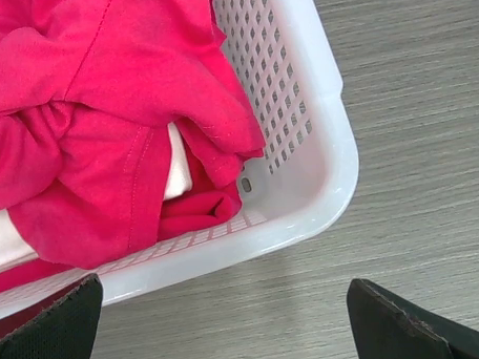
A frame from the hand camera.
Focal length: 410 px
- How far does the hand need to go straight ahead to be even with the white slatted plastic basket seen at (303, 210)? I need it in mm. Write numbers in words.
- Forty-seven millimetres.
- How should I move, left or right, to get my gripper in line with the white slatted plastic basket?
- Right.
